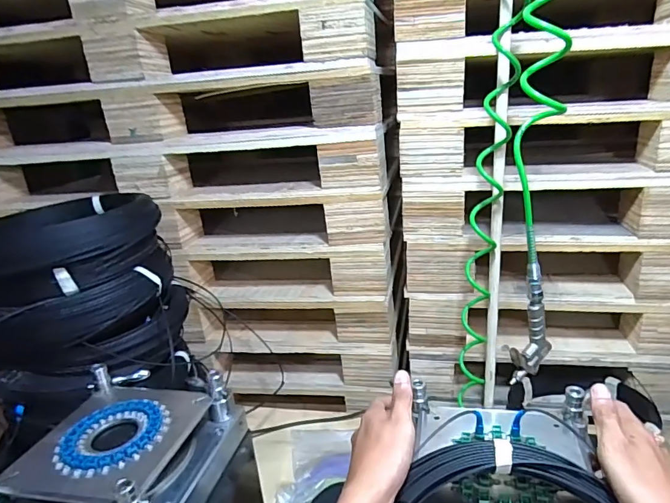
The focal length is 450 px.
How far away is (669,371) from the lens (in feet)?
2.778

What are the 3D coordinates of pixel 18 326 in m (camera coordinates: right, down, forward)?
(-0.503, 0.120, 0.758)

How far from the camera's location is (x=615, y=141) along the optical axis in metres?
1.019

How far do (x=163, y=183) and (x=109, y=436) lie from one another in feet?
1.876

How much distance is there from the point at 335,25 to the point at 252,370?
82.9 centimetres

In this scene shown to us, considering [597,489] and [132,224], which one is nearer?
[597,489]

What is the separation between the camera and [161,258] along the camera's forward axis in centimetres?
93.7

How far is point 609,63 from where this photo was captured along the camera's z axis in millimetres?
1100

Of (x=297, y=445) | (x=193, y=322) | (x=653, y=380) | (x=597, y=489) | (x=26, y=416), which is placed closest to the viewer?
(x=597, y=489)

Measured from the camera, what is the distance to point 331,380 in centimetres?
110.8

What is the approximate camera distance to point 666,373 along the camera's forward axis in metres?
0.856

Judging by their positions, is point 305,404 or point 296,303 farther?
point 305,404

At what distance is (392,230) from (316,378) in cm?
41.2

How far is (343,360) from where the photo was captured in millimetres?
1057

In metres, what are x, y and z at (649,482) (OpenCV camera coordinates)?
(0.244, 0.179, 0.329)

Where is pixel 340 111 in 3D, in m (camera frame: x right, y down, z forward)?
(0.012, -0.266, 0.854)

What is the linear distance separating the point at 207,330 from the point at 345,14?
775 mm

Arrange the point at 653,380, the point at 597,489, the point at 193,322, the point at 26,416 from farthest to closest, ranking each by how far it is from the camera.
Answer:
the point at 193,322 → the point at 653,380 → the point at 26,416 → the point at 597,489

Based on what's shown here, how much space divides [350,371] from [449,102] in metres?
0.638

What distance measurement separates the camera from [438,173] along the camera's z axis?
836 mm

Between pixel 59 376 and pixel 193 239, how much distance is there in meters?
0.390

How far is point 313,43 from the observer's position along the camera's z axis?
824 millimetres

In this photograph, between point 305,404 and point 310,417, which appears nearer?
point 310,417
